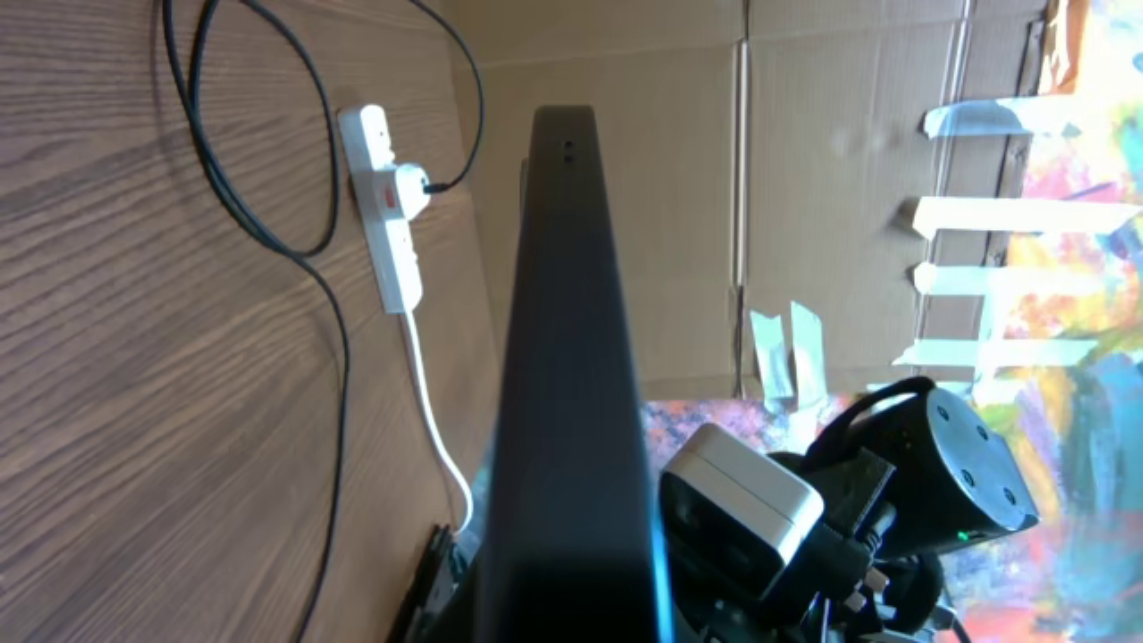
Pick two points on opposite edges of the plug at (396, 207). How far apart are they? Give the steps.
Real size ≈ 20.2 cm
Edge pixels: (371, 105), (419, 299)
Size in the image = sqrt((419 - 371)^2 + (299 - 105)^2) = 200 px
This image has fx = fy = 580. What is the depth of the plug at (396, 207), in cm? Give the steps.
Depth = focal length * real size / size in the image = 580 * 20.2 / 200 = 58.6 cm
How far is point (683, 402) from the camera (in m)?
1.09
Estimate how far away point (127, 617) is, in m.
0.29
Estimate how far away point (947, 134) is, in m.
0.87
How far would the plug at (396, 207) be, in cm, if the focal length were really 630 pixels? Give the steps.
Depth = focal length * real size / size in the image = 630 * 20.2 / 200 = 63.6 cm
